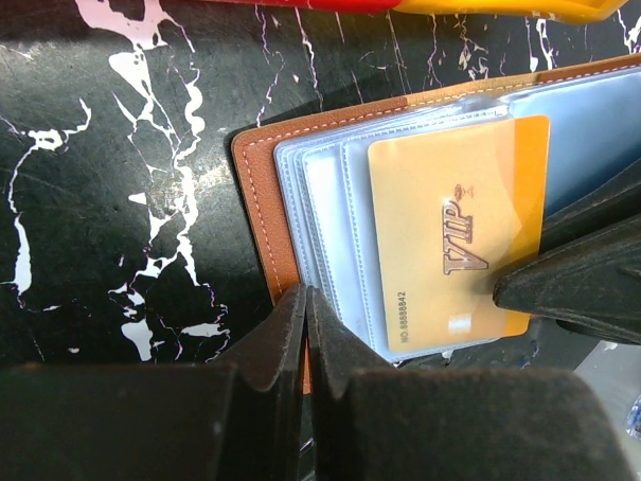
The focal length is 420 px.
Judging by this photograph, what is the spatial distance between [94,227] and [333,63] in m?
0.091

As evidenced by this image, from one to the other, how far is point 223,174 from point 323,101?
0.044 meters

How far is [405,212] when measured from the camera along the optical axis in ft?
0.439

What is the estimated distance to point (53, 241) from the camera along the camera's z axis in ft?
0.342

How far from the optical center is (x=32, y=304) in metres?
0.104

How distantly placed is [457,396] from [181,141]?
0.107 m

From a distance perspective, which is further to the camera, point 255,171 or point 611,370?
point 611,370

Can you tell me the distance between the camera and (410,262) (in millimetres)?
143

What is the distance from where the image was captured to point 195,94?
117 mm

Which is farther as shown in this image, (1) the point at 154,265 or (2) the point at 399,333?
(2) the point at 399,333

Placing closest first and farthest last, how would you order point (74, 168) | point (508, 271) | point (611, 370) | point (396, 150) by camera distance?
point (74, 168), point (396, 150), point (508, 271), point (611, 370)

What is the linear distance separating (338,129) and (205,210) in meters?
0.048

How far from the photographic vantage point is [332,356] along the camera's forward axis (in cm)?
8.3

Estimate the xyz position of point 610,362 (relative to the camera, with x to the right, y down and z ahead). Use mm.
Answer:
(275, 116, 393)

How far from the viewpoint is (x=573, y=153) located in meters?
0.140

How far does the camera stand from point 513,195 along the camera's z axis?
133 mm

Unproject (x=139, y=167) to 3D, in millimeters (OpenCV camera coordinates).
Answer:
(-50, -20, 112)

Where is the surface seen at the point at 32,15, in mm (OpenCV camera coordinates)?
(-65, -51, 92)

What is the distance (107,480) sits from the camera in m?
0.028

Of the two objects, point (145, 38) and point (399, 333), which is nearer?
point (145, 38)

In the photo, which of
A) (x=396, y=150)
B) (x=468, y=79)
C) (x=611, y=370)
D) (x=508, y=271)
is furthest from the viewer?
(x=611, y=370)

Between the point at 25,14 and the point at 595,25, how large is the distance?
26.8cm

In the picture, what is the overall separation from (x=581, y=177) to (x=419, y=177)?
0.206 feet
